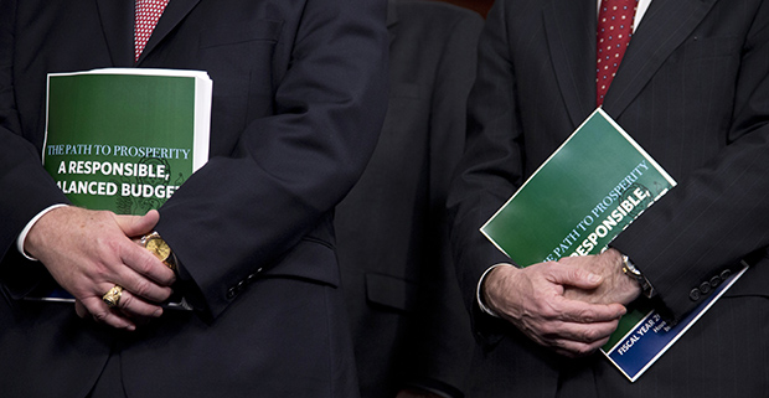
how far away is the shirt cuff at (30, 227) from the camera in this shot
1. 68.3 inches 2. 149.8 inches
1
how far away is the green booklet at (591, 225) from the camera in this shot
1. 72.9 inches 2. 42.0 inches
1
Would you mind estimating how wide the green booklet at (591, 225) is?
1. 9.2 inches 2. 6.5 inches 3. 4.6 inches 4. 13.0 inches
1
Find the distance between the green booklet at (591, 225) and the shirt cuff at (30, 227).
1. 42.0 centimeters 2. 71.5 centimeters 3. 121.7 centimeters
2
